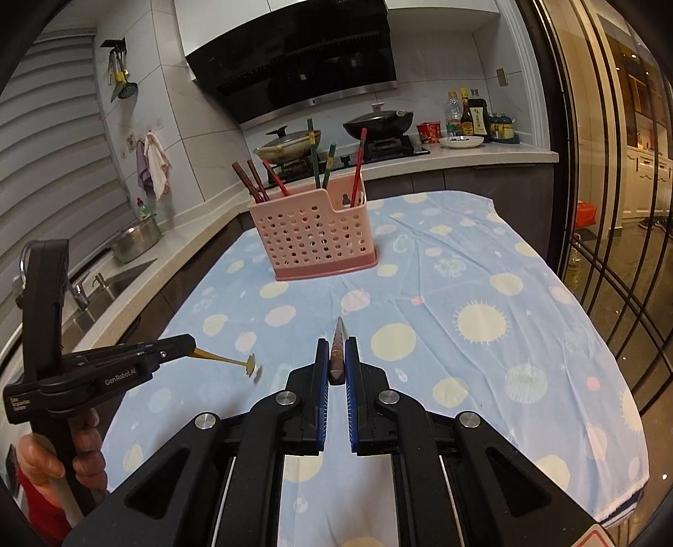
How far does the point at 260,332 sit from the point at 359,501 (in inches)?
10.35

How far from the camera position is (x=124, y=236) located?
76.5cm

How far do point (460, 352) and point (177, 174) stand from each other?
1.173m

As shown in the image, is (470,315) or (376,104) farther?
(376,104)

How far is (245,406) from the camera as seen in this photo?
255 mm

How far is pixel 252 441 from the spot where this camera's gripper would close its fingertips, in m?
0.077

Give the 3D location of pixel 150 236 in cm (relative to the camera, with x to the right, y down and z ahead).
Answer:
(-77.6, -19.3, 86.3)

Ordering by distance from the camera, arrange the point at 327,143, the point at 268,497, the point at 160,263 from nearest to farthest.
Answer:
the point at 268,497, the point at 160,263, the point at 327,143

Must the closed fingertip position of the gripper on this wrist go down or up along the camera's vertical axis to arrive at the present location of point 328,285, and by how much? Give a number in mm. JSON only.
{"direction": "up", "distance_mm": 32}

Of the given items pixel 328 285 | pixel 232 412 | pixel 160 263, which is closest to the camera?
pixel 232 412

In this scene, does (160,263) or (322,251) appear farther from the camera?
(160,263)

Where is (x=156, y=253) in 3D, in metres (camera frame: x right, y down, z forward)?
(-0.629, -0.102, 0.740)

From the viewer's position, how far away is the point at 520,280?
0.304 metres

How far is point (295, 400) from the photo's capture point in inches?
2.96

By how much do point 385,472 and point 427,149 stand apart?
3.696 feet

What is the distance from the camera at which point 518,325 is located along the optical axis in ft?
0.815

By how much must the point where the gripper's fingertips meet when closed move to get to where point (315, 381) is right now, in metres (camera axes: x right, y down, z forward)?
(-0.009, -0.001, -0.041)

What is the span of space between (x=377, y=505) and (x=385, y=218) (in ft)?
1.801

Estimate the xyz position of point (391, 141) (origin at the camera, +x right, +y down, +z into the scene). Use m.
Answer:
(0.237, -0.632, 1.025)

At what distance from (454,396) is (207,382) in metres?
0.295

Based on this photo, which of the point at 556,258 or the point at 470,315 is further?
the point at 556,258

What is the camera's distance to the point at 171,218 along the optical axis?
1.015m

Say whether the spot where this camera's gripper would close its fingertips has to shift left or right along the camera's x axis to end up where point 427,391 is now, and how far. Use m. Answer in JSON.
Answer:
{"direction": "right", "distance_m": 0.084}

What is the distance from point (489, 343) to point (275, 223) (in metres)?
0.346

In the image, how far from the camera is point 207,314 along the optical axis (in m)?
0.433

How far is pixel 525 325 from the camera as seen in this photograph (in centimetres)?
24.3

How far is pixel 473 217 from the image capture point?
0.490 metres
